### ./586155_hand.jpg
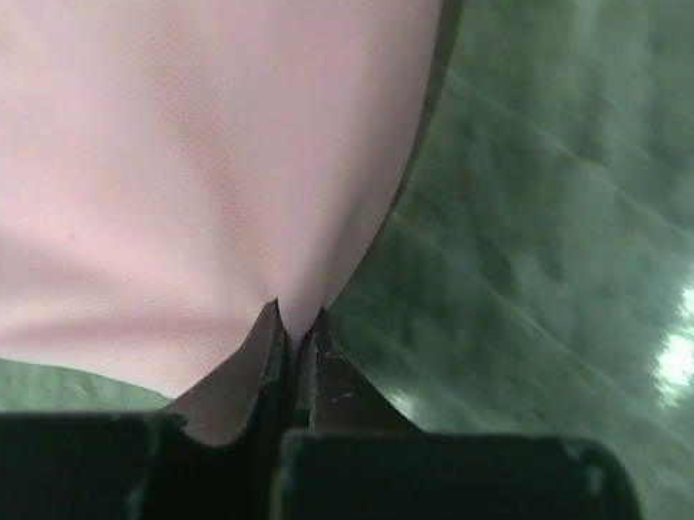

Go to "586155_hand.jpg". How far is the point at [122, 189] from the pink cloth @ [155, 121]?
0.023 metres
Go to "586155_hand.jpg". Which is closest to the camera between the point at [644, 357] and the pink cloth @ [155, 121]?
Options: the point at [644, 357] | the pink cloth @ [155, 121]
the point at [644, 357]
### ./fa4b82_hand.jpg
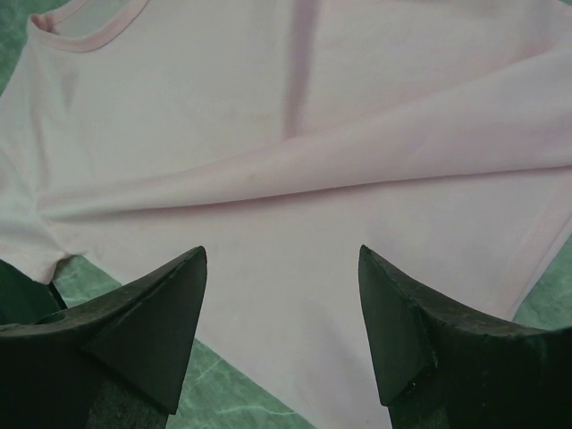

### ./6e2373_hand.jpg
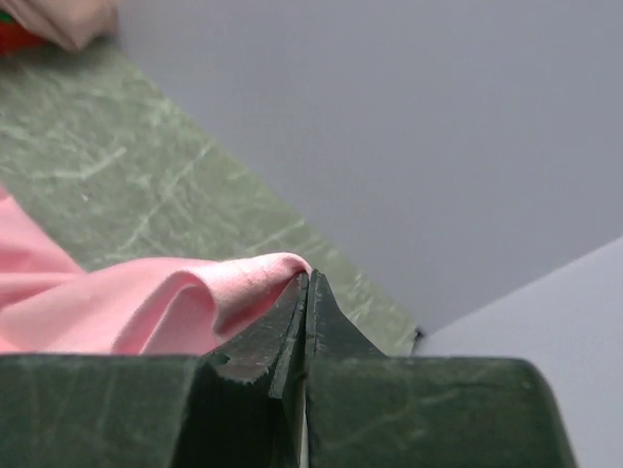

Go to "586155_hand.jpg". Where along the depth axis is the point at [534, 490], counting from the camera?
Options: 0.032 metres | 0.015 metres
0.032 metres
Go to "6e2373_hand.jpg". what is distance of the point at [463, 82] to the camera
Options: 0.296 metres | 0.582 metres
0.582 metres
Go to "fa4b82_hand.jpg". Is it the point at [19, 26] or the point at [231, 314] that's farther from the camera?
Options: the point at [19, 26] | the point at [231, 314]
the point at [19, 26]
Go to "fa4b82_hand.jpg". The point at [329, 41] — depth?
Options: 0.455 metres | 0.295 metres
0.295 metres
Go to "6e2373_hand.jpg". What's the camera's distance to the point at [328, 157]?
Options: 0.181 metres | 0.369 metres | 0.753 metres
0.753 metres
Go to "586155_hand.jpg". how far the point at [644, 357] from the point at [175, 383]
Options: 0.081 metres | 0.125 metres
0.125 metres
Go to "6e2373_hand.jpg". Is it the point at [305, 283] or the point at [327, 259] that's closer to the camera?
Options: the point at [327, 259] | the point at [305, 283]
the point at [305, 283]
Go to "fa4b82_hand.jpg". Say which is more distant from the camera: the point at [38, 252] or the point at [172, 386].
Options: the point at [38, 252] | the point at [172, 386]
the point at [38, 252]
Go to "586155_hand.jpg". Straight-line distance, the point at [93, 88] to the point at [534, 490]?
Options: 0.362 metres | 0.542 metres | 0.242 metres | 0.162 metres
0.162 metres
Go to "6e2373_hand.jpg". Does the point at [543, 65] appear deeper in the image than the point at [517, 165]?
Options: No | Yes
No
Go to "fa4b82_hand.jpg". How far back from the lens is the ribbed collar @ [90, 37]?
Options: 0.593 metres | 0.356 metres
0.356 metres
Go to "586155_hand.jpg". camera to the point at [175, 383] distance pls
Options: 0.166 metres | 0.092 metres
0.166 metres
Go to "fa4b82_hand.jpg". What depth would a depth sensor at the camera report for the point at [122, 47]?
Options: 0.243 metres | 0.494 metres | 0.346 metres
0.346 metres
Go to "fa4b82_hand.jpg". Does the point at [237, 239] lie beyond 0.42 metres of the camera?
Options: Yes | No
No
